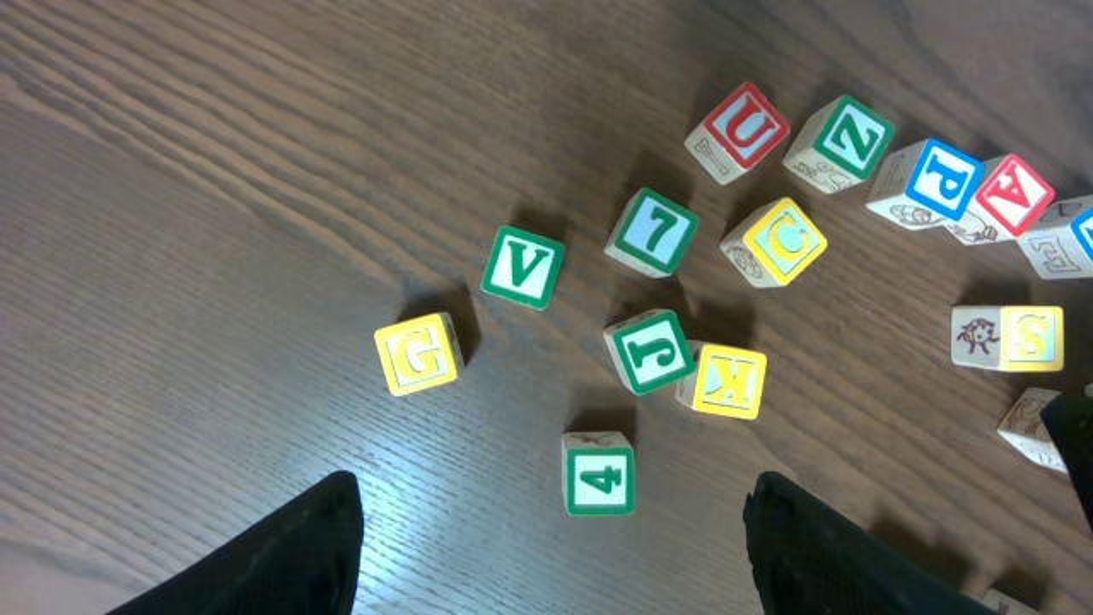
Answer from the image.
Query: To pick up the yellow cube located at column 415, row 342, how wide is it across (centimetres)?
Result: Looks like 3.2 centimetres.
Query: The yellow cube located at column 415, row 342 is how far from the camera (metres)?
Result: 0.240 metres, roughly.
